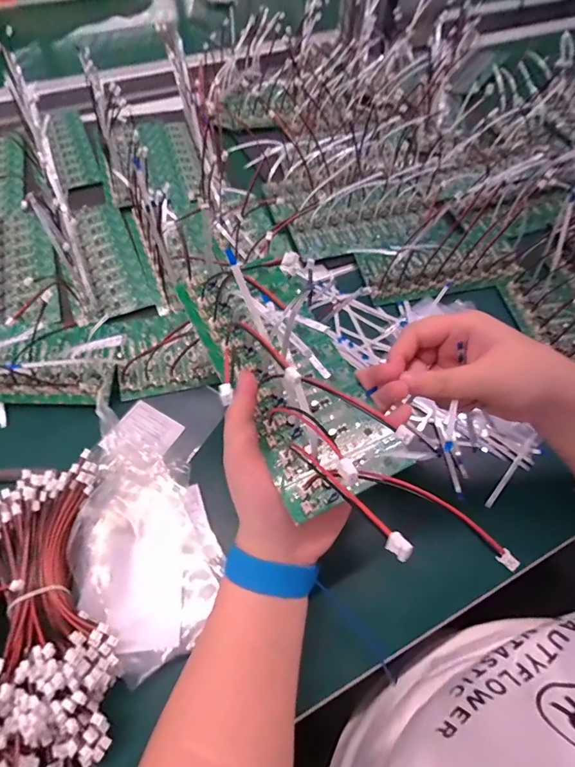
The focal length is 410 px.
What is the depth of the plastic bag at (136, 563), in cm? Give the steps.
Edge pixels: (114, 424), (184, 653)
Real size ≈ 18.9 cm
Size in pixels = √((184 − 114)² + (653 − 424)²) = 239 px
Distance from the camera = focal length × real size ÷ size in pixels = 410 × 18.9 ÷ 239 = 32.4 cm
